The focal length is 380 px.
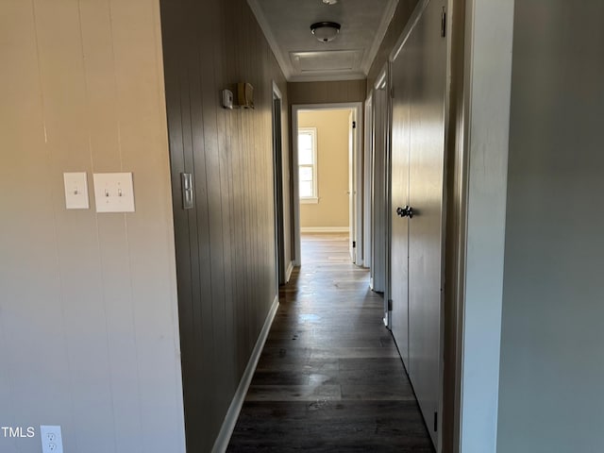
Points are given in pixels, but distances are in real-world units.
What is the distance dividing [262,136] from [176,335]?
2.05 meters

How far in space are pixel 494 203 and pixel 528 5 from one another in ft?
2.04

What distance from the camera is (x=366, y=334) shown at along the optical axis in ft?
9.62

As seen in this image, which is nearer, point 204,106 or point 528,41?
point 528,41

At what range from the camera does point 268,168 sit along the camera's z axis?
3266 mm

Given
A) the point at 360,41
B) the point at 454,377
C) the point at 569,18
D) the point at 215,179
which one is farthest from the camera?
the point at 360,41

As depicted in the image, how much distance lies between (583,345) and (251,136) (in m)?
2.05

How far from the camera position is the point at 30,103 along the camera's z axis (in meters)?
1.22

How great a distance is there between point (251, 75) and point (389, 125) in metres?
1.05

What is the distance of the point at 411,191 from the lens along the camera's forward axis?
7.04 ft

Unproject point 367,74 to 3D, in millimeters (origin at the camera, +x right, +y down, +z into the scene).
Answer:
(768, -1785, 4477)

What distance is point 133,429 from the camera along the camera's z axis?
1.34 metres

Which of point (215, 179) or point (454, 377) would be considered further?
point (215, 179)

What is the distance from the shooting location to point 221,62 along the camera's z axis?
1.80 m

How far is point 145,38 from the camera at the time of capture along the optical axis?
116 cm

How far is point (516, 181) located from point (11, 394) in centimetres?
190

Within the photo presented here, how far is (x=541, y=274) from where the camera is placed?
129 cm

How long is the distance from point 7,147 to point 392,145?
2239mm

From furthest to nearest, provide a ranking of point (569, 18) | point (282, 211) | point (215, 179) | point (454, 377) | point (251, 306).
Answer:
point (282, 211) > point (251, 306) > point (215, 179) > point (454, 377) > point (569, 18)

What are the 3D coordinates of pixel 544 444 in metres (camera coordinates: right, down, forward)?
(0.87, 0.78, 1.37)

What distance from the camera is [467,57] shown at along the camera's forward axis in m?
1.23

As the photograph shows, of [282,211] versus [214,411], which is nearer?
[214,411]

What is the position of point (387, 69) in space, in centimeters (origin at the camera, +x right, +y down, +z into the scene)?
(66, -121, 293)
